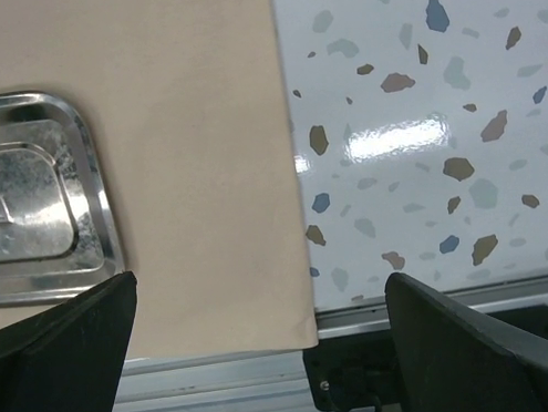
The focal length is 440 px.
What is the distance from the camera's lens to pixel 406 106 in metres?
0.292

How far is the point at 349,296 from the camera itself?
34.4 cm

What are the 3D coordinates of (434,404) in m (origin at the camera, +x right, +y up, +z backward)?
(0.040, -0.050, -0.106)

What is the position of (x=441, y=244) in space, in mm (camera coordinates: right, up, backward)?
(124, -29, -324)

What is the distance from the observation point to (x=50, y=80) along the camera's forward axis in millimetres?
294

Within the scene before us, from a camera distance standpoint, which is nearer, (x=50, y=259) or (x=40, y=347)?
(x=40, y=347)

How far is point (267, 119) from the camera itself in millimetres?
298

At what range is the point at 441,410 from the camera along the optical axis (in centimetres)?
10.2

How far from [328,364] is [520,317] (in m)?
0.155

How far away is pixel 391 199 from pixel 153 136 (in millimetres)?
174

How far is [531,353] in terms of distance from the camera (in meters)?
0.077

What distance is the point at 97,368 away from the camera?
0.368 ft

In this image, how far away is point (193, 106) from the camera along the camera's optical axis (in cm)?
29.6

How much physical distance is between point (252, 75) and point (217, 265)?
142 mm

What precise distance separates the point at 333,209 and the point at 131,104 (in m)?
0.159

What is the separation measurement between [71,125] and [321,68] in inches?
6.93

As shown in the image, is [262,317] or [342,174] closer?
[342,174]

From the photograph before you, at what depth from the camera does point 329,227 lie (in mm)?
324

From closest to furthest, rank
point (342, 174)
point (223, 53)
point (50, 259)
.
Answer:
point (223, 53)
point (342, 174)
point (50, 259)

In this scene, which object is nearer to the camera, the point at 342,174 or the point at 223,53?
the point at 223,53

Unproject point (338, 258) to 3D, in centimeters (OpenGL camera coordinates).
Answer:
(4.9, -4.0, -33.3)

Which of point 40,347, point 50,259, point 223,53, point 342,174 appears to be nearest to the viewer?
point 40,347

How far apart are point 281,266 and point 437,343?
0.231 metres
